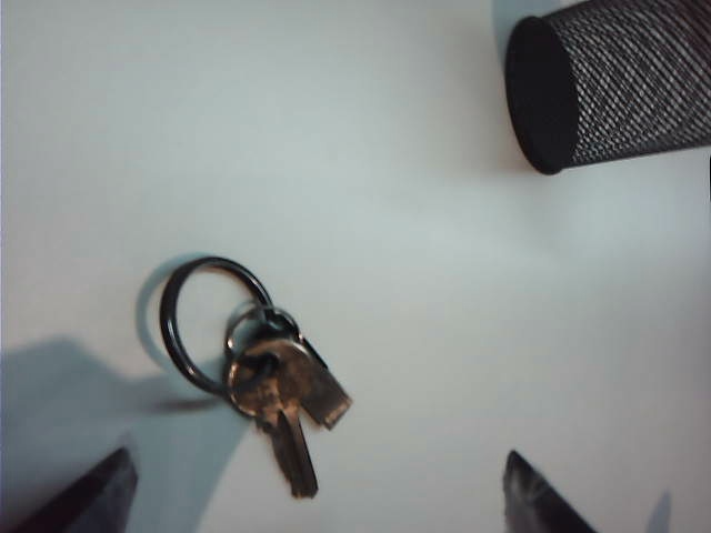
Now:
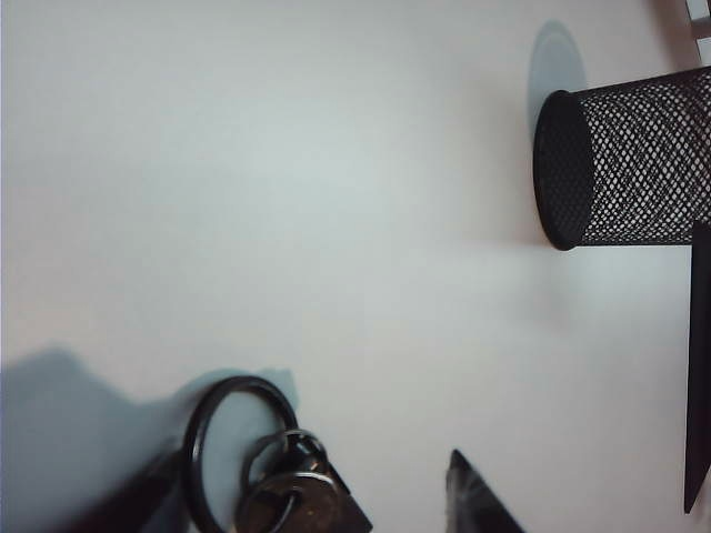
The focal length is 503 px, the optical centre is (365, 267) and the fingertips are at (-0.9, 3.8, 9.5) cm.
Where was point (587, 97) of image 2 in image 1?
[560, 22]
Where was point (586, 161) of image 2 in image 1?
[567, 85]
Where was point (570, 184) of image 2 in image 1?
[551, 105]
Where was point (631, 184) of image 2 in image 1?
[615, 104]
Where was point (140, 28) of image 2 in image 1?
out of view
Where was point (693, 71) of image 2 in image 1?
out of view
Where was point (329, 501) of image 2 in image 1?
[303, 366]
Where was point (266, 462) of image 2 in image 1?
[248, 337]
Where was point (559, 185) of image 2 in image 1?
[538, 107]
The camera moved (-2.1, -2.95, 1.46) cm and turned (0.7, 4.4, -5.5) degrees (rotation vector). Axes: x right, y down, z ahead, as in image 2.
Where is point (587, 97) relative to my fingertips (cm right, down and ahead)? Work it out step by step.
Match in image 1: (560, 22)
Lens distortion: small
Without the rotation = (560, 22) rotated by (-0.7, -4.4, 5.5) degrees = (537, 53)
Parallax in x = 537 - 587 = -50 px
Pixels from centre = 537 - 365 = 172 px
Depth = (focal length × move right - pixels from centre × move ahead) / parallax = (503 × (-2.1) - 172 × 1.46) / (-50) = (-1056.3 - 251.12) / (-50) = -1307.42 / (-50) = 26.1 cm
Right of the camera = (x - centre x) × depth / focal length = (587 - 365) × 26.1 / 503 = 11.5 cm
Down from the camera = (y - centre y) × depth / focal length = (97 - 267) × 26.1 / 503 = -8.8 cm
Offset = (right, down, depth) - fingertips = (11.5, -8.8, 26.1) - (-0.9, 3.8, 9.5) = (12.4, -12.6, 16.6) cm
Would closing now pinch that exact spot? no
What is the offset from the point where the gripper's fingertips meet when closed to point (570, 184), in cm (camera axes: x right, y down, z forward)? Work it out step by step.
Match in image 1: (551, 105)
Lens distortion: small
Without the rotation = (551, 105) rotated by (-0.7, -4.4, 5.5) degrees = (521, 132)
Parallax in y = 132 - 184 = -52 px
Pixels from centre = 132 - 267 = -135 px
Depth = (focal length × move down - pixels from centre × move ahead) / parallax = (503 × (-2.95) - (-135) × 1.46) / (-52) = (-1483.85 - (-197.1)) / (-52) = -1286.75 / (-52) = 24.7 cm
Right of the camera = (x - centre x) × depth / focal length = (570 - 365) × 24.7 / 503 = 10.1 cm
Down from the camera = (y - centre y) × depth / focal length = (184 - 267) × 24.7 / 503 = -4.1 cm
Offset = (right, down, depth) - fingertips = (10.1, -4.1, 24.7) - (-0.9, 3.8, 9.5) = (11.0, -7.9, 15.2) cm
Would closing now pinch that exact spot? no
